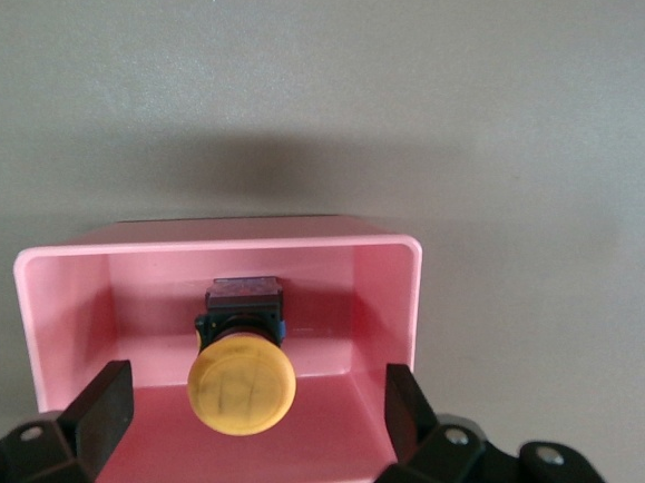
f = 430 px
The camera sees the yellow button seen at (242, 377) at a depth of 5.8 inches.
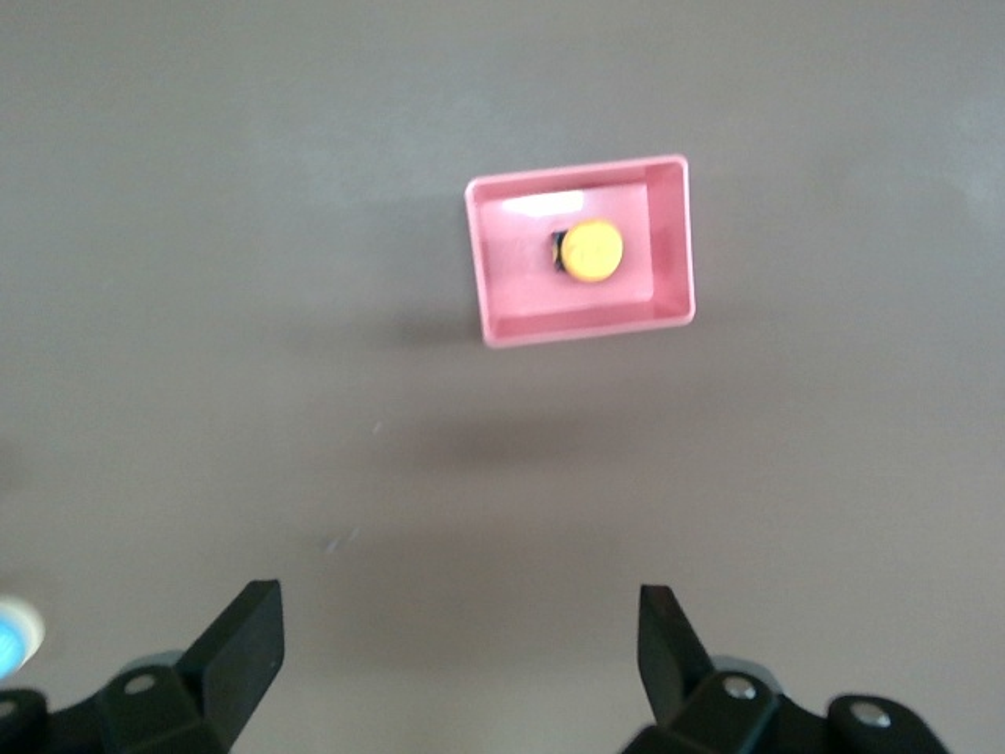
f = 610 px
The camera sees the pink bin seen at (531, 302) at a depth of 18.6 inches.
